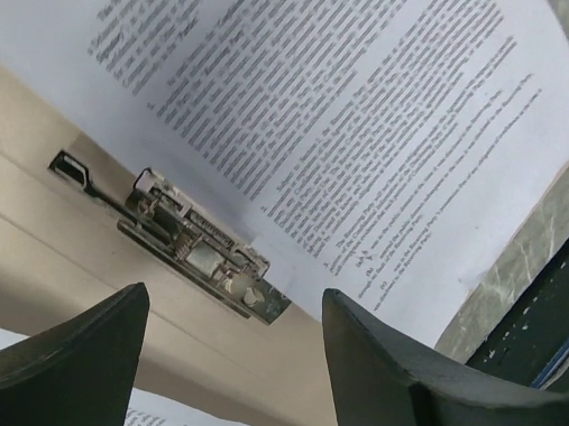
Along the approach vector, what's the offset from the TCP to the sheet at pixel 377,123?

4.2in.

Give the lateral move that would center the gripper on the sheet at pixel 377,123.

Right 2.7in.

